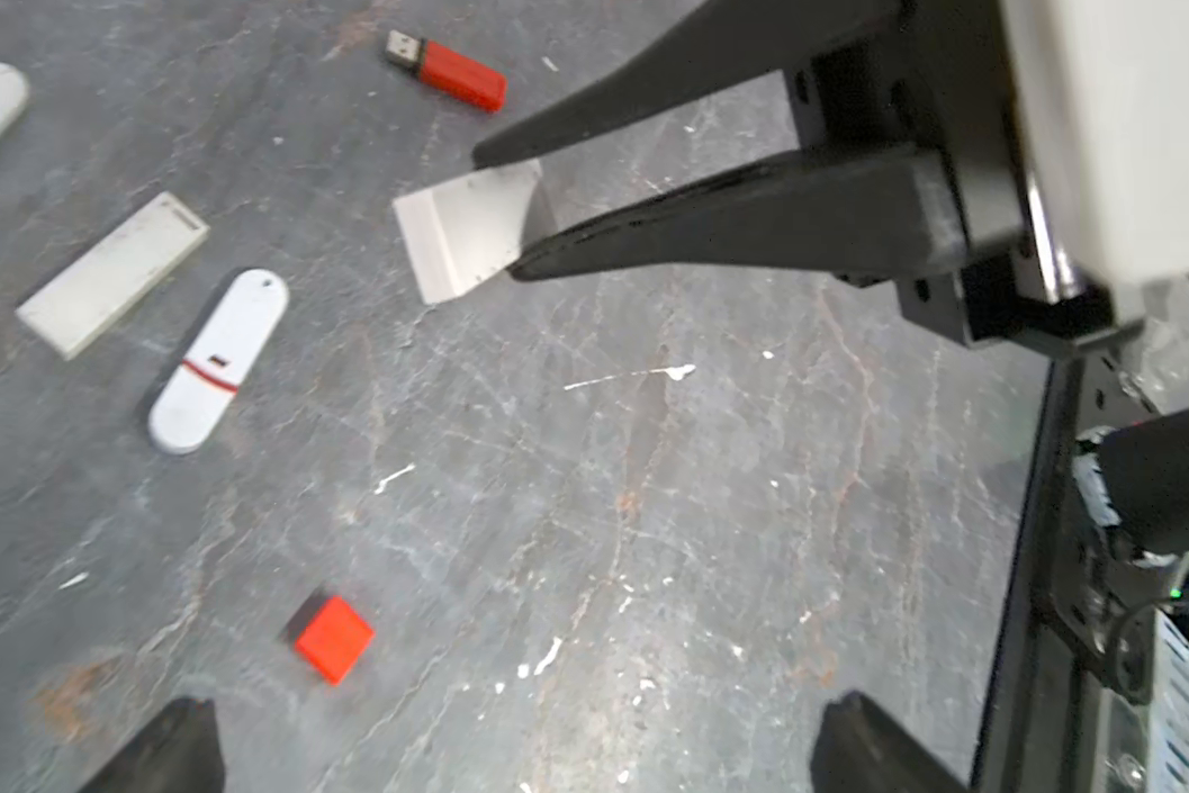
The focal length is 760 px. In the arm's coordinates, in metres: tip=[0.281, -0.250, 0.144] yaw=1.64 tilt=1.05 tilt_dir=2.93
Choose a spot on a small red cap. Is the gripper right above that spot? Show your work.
Small red cap: pixel (333, 639)
Spot straight below the gripper: (288, 745)
Error right in the image ≈ 0.007 m
Error up in the image ≈ 0.025 m
Image right, in the arm's axes = (cos(yaw), sin(yaw)) = (cos(1.64), sin(1.64)) = (-0.069, 0.998)
Image up, in the arm's axes = (-sin(yaw), cos(yaw)) = (-0.998, -0.069)
Move = error right × image right + error up × image up = 0.007 × (-0.069, 0.998) + 0.025 × (-0.998, -0.069) = (-0.025, 0.005) m
New position = tip + move = (0.281, -0.250) + (-0.025, 0.005) = (0.256, -0.245) m
Length of the move = √((-0.025)² + 0.005²) = 0.025 m
Lined up (within 0.02 m)? 0.025 ≥ 0.02, so no
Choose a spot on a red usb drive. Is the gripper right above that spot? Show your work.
Red usb drive: pixel (446, 71)
Spot straight below the gripper: (288, 745)
Error right in the image ≈ 0.028 m
Error up in the image ≈ 0.233 m
Image right, in the arm's axes = (cos(yaw), sin(yaw)) = (cos(1.64), sin(1.64)) = (-0.069, 0.998)
Image up, in the arm's axes = (-sin(yaw), cos(yaw)) = (-0.998, -0.069)
Move = error right × image right + error up × image up = 0.028 × (-0.069, 0.998) + 0.233 × (-0.998, -0.069) = (-0.234, 0.012) m
New position = tip + move = (0.281, -0.250) + (-0.234, 0.012) = (0.047, -0.238) m
Length of the move = √((-0.234)² + 0.012²) = 0.234 m
Lined up (within 0.02 m)? 0.234 ≥ 0.02, so no
